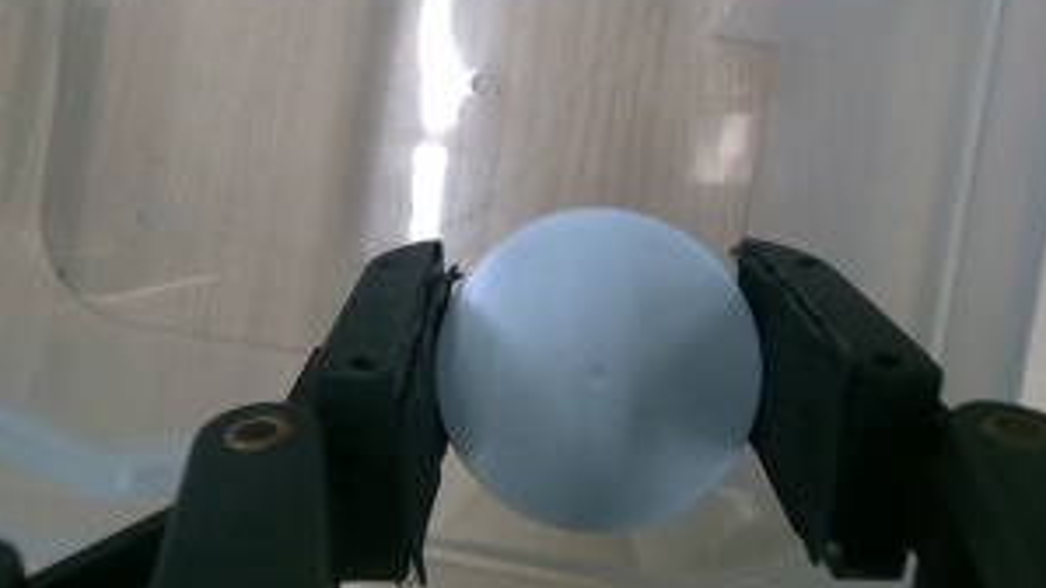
What's the actual width across the white ball?
Answer:
0.037 m
how far away is the white ball from the camera in this shot
Answer:
0.086 m
